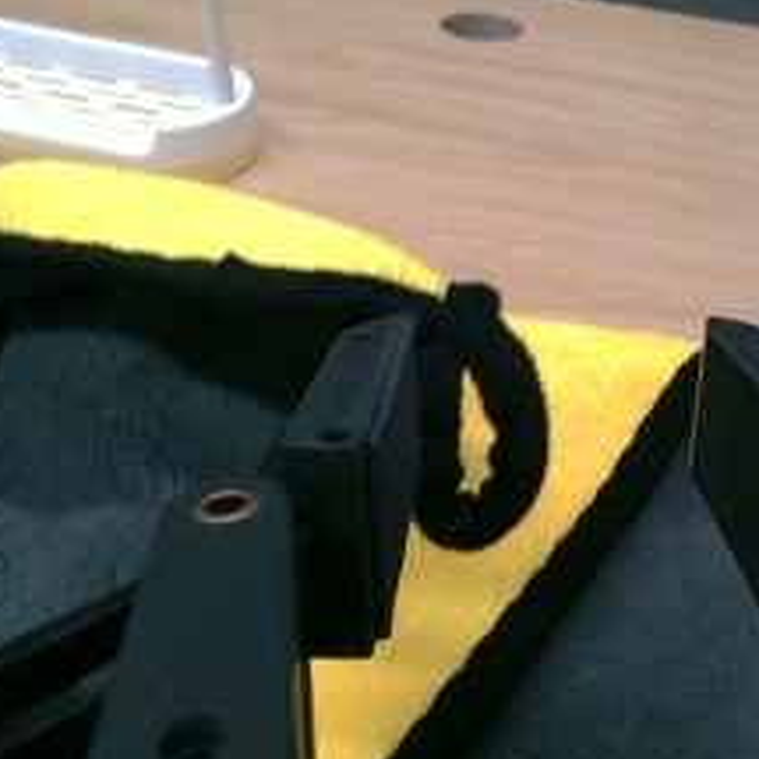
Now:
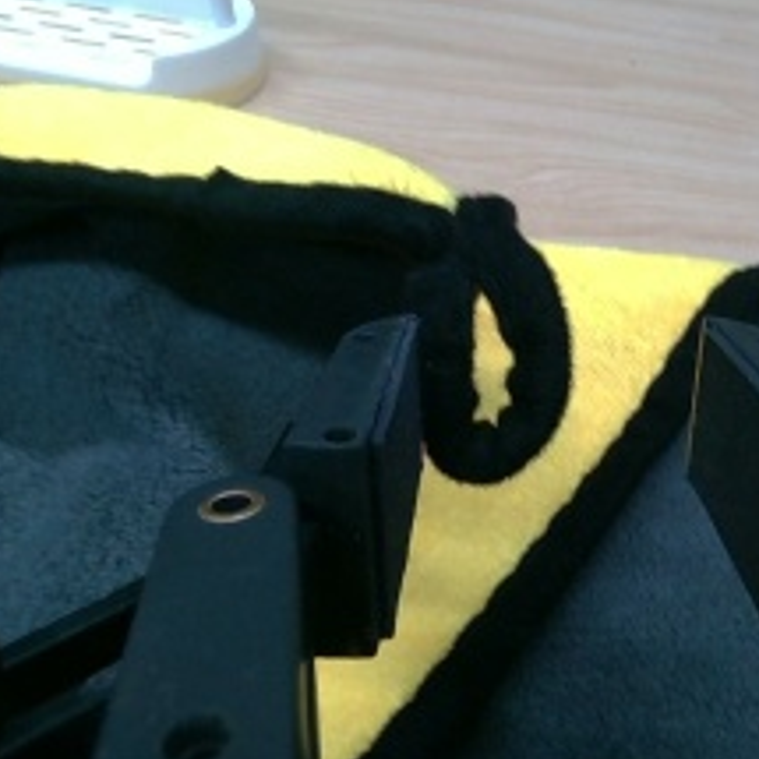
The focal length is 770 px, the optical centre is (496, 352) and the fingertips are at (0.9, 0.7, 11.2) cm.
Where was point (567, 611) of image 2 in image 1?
[541, 671]
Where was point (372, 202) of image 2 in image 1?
[369, 289]
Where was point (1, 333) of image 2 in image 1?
[8, 395]
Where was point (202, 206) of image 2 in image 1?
[213, 287]
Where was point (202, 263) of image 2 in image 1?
[203, 331]
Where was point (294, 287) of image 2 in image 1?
[290, 357]
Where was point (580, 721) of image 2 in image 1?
out of view
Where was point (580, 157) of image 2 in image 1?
[557, 234]
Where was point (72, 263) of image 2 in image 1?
[82, 331]
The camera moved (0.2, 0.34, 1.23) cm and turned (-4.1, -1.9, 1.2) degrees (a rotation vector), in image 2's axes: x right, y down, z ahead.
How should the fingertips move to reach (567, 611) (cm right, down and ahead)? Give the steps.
In image 1: (541, 671)
Lens distortion: small
Corrected for the turn = (541, 671) rotated by (4.1, 1.9, -1.2) degrees = (571, 608)
Parallax in x = 571 - 567 = 4 px, too small to triangulate
Depth ≈ 14.9 cm
Right of the camera = (x - centre x) · depth / focal length = (567 - 496) · 14.9 / 770 = 1.4 cm
Down from the camera = (y - centre y) · depth / focal length = (611 - 352) · 14.9 / 770 = 5.0 cm
From the fingertips = (right, down, depth) - fingertips = (1.4, 5.0, 14.9) - (0.9, 0.7, 11.2) = (0.5, 4.3, 3.7) cm
Would closing now pinch that exact spot? no
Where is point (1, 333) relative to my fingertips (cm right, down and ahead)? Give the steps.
In image 1: (8, 395)
Lens distortion: small
Corrected for the turn = (8, 395) rotated by (4.1, 1.9, -1.2) degrees = (44, 349)
Parallax in x = 44 - 1 = 43 px
Pixels from centre = 44 - 496 = -452 px
Depth = (focal length · move right - pixels from centre · move ahead) / parallax = (770 · 0.2 - (-452) · 1.23) / 43 = (154 - (-555.96)) / 43 = 709.96 / 43 = 16.5 cm
Right of the camera = (x - centre x) · depth / focal length = (1 - 496) · 16.5 / 770 = -10.6 cm
Down from the camera = (y - centre y) · depth / focal length = (333 - 352) · 16.5 / 770 = -0.4 cm
From the fingertips = (right, down, depth) - fingertips = (-10.6, -0.4, 16.5) - (0.9, 0.7, 11.2) = (-11.5, -1.1, 5.3) cm
Would closing now pinch that exact spot? no
